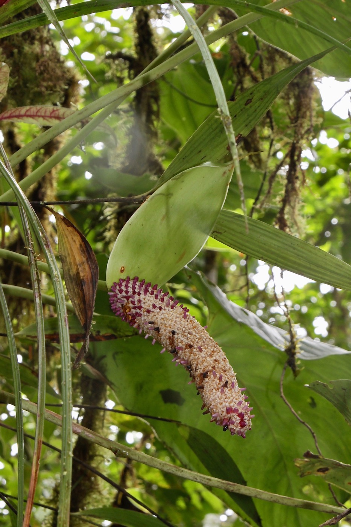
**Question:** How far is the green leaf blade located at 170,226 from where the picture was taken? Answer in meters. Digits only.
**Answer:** 0.454

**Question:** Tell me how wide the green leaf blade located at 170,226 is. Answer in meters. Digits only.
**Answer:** 0.048

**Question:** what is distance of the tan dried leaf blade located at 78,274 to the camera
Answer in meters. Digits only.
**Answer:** 0.457

